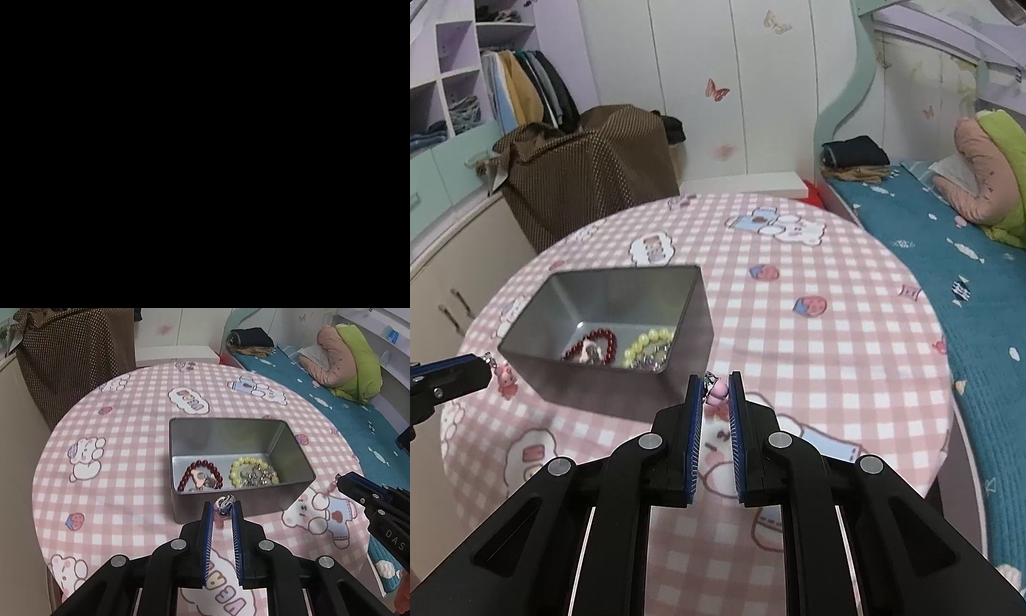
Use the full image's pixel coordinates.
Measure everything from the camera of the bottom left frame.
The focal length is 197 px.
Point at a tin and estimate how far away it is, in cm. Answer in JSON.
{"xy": [191, 502], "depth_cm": 16.6}
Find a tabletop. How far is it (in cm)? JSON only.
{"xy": [121, 499], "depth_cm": 20.5}
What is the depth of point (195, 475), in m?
0.239
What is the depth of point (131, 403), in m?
0.318
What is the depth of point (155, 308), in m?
1.083
